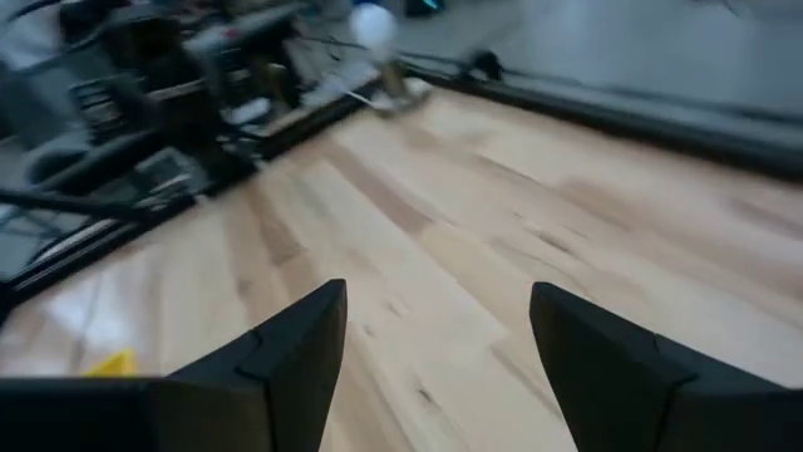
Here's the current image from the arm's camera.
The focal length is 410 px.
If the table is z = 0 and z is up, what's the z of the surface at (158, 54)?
0.214m

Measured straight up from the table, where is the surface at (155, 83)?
0.193m

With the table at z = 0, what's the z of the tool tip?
0.163m

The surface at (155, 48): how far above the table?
0.220m

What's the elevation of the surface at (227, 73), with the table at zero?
0.167m

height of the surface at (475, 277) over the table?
0.000m

